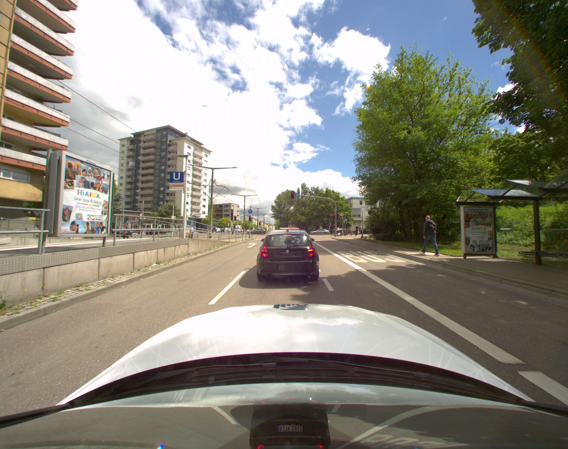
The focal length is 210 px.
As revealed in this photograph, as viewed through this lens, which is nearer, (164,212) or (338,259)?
(338,259)

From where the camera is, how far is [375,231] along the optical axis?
22.0 metres

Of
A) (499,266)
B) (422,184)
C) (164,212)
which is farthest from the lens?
(164,212)

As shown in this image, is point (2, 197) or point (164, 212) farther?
point (164, 212)

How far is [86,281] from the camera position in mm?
5087

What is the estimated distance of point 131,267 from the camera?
6.61m

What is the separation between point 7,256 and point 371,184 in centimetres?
1699

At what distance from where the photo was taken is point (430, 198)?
593 inches

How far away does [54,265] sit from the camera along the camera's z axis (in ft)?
14.5

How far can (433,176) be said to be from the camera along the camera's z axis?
1466cm

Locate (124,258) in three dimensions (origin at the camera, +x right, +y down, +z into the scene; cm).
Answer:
(-486, 103, 631)

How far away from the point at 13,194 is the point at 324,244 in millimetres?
30170

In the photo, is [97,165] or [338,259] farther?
[338,259]

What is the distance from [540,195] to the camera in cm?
747

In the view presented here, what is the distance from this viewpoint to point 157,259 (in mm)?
7921

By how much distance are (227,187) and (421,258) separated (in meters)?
26.3

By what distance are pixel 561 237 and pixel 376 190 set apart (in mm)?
8974

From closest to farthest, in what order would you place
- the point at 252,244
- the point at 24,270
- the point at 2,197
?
the point at 24,270 → the point at 252,244 → the point at 2,197

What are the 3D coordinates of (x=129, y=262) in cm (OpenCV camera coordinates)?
(-484, 118, 650)

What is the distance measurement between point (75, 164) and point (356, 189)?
2247cm

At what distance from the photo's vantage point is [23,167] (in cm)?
2134

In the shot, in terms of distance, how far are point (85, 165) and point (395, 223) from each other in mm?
21341

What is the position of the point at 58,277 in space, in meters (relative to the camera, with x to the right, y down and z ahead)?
(-4.86, 1.13, 4.50)
